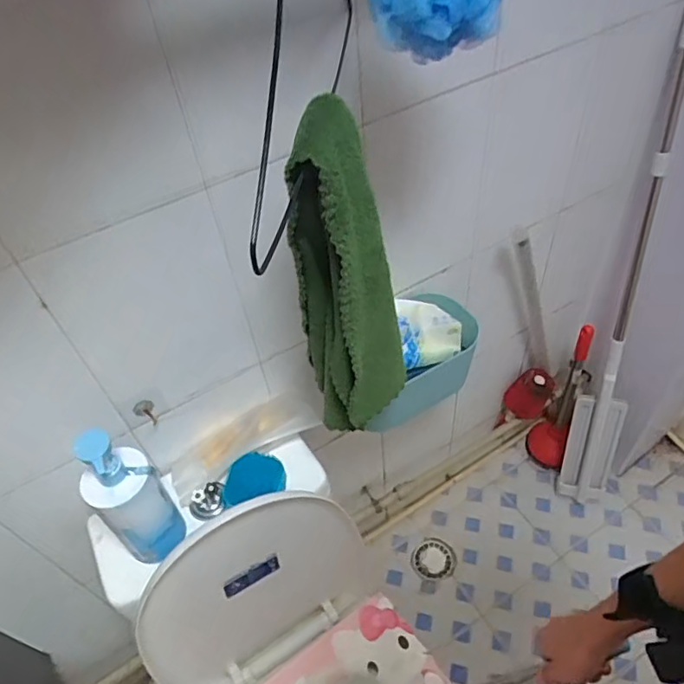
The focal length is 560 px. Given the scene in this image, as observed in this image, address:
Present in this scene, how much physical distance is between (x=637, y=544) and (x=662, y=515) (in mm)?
114

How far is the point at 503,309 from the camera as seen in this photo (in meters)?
1.22

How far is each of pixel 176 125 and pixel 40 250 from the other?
0.592ft

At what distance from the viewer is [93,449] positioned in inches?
23.52

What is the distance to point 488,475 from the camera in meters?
1.65

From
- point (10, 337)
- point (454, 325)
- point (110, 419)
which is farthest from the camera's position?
point (454, 325)

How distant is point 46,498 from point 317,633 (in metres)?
0.51

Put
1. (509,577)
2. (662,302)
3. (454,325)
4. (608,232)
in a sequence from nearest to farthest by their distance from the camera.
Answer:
(454,325) < (608,232) < (662,302) < (509,577)

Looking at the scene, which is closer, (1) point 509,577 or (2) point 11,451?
(2) point 11,451

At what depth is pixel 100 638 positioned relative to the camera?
3.380 feet

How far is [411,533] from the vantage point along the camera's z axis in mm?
1568

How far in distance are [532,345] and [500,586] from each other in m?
0.62

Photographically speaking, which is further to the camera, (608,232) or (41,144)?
(608,232)

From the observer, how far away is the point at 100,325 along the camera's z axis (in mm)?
712

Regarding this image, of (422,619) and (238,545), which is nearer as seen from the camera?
(238,545)

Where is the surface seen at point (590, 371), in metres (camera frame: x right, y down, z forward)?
(0.684, 0.082, 1.531)

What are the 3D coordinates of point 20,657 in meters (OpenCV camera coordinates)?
(-0.543, 0.533, 0.937)

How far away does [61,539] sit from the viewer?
83.8 centimetres

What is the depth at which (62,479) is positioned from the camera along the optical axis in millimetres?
756

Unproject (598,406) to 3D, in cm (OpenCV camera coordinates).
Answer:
(61.8, 15.5, 133.7)

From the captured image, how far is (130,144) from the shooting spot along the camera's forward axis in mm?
547

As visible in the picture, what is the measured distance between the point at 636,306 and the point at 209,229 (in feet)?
3.51

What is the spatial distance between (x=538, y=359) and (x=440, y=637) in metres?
0.72
